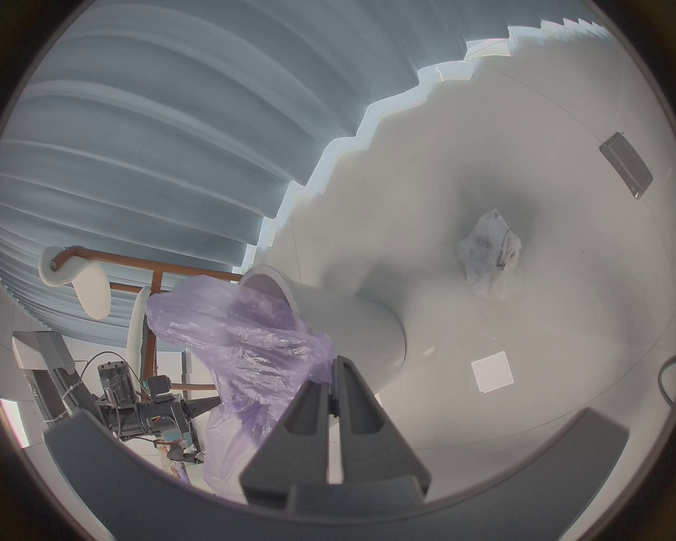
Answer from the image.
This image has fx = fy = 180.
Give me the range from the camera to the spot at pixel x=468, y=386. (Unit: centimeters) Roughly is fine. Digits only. 21
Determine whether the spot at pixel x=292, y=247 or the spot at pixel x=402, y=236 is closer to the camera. spot at pixel x=402, y=236
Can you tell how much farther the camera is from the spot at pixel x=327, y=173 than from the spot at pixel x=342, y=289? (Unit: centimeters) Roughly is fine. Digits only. 9
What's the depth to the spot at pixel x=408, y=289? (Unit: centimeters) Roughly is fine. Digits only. 31
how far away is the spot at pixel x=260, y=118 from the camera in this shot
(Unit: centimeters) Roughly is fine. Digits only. 37
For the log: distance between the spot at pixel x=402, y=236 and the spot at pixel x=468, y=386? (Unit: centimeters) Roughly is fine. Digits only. 28
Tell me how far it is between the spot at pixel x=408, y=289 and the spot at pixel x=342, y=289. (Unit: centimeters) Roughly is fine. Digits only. 17
